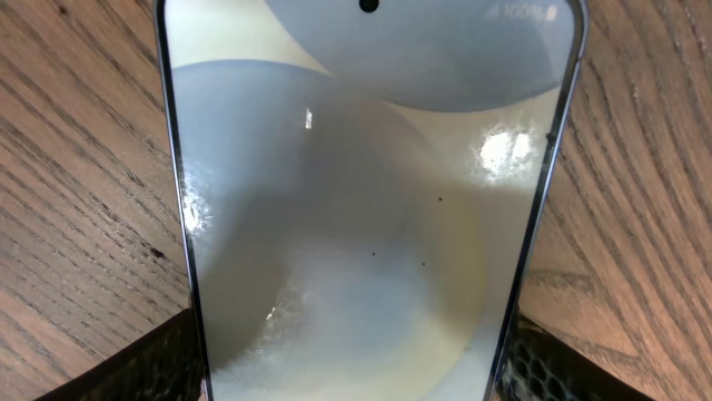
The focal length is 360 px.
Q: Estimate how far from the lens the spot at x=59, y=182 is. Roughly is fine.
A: 9 centimeters.
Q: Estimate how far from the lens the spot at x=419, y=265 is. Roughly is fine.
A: 9 centimeters.
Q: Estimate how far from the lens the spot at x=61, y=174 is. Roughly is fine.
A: 9 centimeters.
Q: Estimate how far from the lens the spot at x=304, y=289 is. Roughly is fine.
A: 9 centimeters.
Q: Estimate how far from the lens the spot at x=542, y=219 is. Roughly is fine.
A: 9 centimeters.
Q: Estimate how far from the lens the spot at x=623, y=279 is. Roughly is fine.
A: 10 centimeters.
